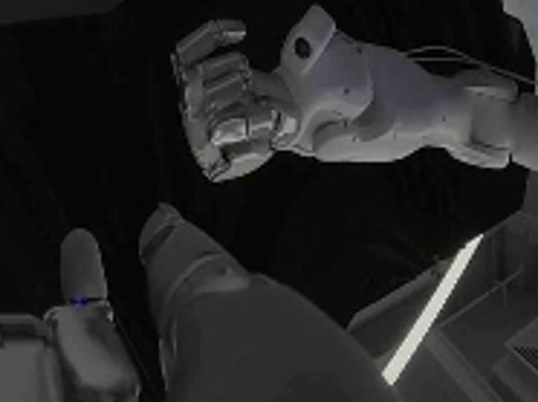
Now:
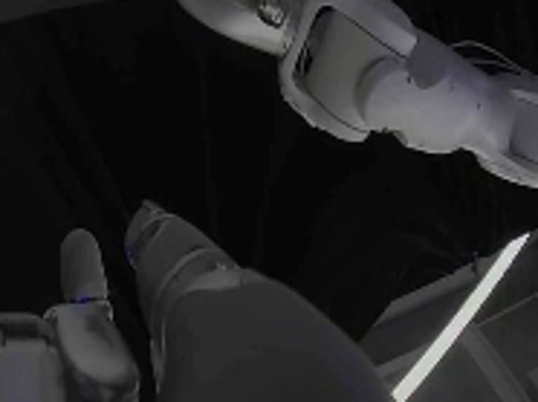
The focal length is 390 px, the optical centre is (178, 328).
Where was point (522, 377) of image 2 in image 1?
[486, 372]
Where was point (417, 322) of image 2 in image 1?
[381, 329]
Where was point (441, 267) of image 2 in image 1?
[403, 274]
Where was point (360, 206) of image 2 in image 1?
[319, 221]
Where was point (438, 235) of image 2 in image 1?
[399, 243]
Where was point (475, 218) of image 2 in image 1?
[435, 221]
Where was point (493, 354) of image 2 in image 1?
[456, 353]
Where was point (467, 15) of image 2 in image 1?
[417, 21]
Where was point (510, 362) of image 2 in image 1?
[474, 359]
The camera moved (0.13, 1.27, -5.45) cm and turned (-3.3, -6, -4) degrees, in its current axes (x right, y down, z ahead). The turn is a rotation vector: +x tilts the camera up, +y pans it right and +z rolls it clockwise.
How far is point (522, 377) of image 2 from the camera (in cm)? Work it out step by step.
In image 1: (486, 372)
Lens distortion: too large to triangulate
Depth ≈ 201.1 cm
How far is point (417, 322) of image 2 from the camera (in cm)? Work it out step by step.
In image 1: (381, 329)
Lens distortion: too large to triangulate
Depth ≈ 272.7 cm
